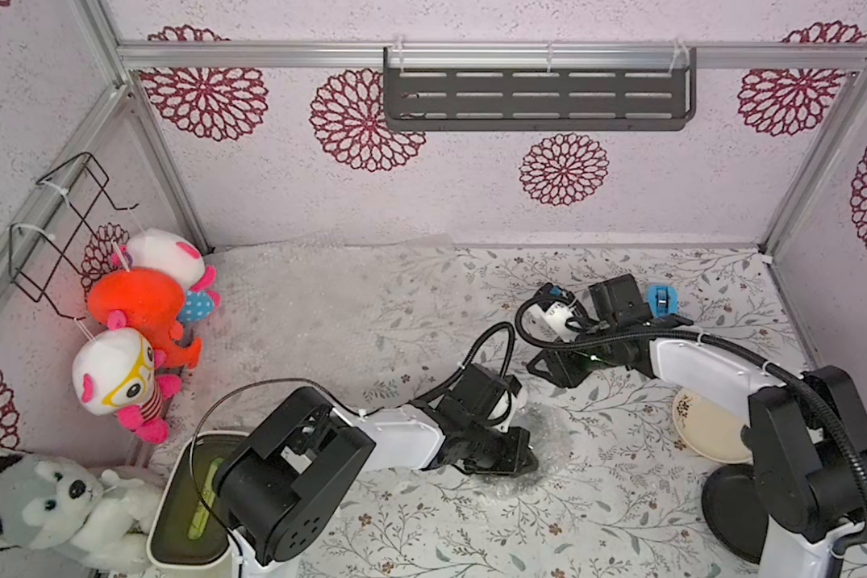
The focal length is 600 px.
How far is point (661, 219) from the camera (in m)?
1.25
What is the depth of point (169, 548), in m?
0.80
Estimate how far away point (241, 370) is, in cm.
105.1
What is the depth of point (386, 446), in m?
0.60
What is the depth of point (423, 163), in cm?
113.1
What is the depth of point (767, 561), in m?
0.62
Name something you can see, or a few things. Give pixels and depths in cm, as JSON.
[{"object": "white plush doll yellow glasses", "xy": [114, 371], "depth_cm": 81.4}, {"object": "white pink plush toy", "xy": [169, 253], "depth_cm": 96.1}, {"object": "red orange plush toy", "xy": [143, 300], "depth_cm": 89.8}, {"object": "grey husky plush toy", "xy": [102, 520], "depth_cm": 77.2}]
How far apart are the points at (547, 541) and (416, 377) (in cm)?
34.8
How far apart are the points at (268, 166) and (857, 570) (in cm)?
115.4
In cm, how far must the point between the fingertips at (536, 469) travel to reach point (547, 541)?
10.5
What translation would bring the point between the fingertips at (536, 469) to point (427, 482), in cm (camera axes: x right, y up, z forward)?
-16.8, -2.1, 0.3
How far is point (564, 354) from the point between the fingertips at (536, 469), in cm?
19.4
